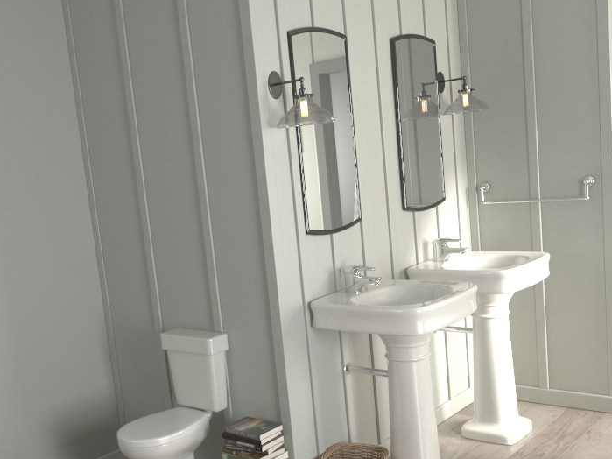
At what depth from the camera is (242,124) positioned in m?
3.17

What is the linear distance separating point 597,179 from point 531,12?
3.00ft

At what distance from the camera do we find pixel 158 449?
10.2 feet

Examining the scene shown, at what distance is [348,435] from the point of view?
3571 millimetres

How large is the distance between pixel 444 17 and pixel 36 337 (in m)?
2.70

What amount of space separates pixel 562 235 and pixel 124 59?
2433mm

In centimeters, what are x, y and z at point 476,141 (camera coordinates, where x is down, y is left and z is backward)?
(-48, -94, -449)

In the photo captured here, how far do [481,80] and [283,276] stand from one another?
1.90m

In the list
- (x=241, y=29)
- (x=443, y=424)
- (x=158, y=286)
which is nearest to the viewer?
(x=241, y=29)

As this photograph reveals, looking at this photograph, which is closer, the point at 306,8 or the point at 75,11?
the point at 306,8

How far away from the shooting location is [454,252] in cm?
405

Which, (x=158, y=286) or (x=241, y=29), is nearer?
(x=241, y=29)

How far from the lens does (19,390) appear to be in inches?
137

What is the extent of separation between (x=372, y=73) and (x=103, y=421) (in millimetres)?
2194

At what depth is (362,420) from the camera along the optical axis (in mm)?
3671

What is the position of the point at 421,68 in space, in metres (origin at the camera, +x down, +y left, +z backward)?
(-0.81, -0.58, -4.10)

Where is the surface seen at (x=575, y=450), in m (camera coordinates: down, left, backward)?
(1.05, -1.26, -3.78)

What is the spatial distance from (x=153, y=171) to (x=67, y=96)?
25.6 inches

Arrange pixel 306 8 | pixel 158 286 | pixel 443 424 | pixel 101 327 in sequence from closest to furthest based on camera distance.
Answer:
pixel 306 8, pixel 158 286, pixel 101 327, pixel 443 424

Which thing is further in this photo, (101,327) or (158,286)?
(101,327)

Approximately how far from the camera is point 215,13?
10.4 ft

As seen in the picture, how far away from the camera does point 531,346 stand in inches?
176

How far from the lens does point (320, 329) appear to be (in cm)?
341
